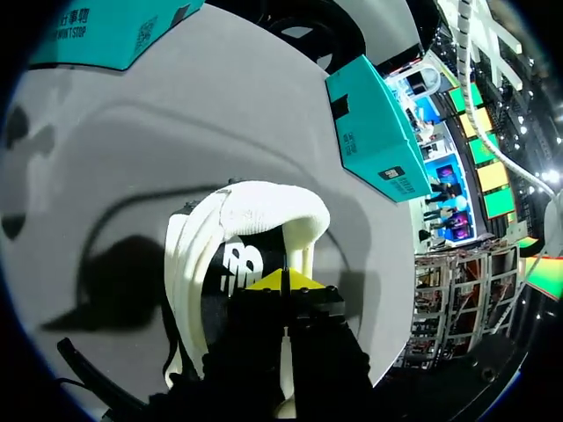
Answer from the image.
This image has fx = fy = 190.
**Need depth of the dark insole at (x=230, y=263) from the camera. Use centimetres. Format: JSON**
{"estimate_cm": 11.3}

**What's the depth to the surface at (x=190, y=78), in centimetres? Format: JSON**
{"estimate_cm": 17.9}

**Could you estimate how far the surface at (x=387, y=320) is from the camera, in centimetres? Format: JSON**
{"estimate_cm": 38.1}

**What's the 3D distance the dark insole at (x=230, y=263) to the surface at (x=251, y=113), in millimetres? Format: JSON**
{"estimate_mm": 201}

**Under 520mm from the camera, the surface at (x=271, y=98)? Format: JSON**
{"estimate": true}

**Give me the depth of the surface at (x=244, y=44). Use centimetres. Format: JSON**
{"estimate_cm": 26.3}

